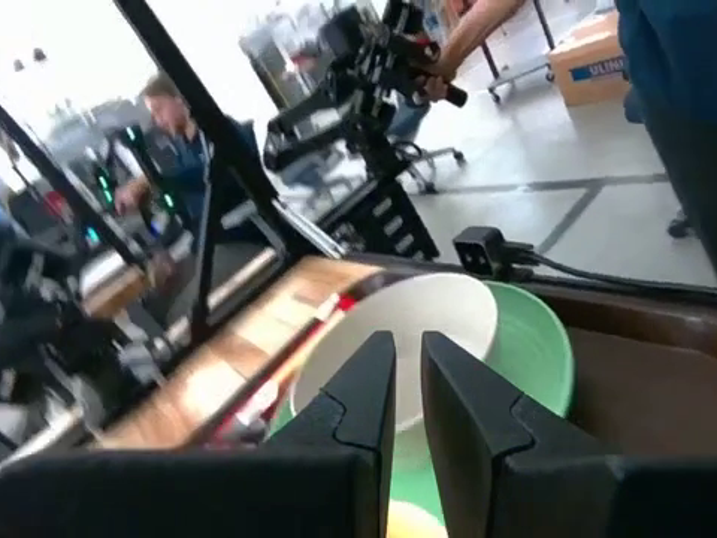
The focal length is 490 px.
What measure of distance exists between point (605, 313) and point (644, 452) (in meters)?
0.112

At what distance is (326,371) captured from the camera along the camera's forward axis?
43.1cm

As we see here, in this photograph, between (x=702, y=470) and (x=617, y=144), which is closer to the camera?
(x=702, y=470)

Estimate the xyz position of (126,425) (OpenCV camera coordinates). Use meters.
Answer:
(-0.332, 0.224, 0.694)

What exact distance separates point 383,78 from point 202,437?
0.606m

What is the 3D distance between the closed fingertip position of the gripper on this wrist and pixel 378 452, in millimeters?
48

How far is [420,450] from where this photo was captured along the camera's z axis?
328 millimetres

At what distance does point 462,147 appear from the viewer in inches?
153.27

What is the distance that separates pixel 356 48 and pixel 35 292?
588mm

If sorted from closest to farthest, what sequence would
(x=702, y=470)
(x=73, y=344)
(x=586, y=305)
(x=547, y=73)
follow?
(x=702, y=470)
(x=586, y=305)
(x=73, y=344)
(x=547, y=73)

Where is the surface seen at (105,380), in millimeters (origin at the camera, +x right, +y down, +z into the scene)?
(-374, 165, 718)

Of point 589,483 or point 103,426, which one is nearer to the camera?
point 589,483

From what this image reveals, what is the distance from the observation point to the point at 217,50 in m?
4.090

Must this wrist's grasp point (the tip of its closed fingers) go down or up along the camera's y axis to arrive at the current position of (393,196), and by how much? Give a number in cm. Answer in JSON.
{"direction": "up", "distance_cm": 16.2}

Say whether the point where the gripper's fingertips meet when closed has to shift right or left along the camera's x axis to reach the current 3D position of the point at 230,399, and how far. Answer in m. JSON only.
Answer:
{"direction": "left", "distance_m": 0.155}

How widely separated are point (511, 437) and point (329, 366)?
0.381m

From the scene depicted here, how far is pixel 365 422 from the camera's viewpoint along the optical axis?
0.217 feet

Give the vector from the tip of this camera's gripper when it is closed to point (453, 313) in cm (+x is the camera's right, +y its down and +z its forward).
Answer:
(6.6, 1.7, 29.2)

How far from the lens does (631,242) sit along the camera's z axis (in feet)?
6.102

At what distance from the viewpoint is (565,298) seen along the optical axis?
38.3cm

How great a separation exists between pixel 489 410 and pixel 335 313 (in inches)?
20.52

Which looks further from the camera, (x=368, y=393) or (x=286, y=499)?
(x=368, y=393)

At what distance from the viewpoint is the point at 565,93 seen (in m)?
3.282

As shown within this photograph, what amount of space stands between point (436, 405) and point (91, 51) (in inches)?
180.08

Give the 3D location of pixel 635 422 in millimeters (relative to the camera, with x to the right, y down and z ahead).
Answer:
(171, 94, 291)

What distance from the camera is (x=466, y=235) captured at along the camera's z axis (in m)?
0.487

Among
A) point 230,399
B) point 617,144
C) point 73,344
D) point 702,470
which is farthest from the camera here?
point 617,144
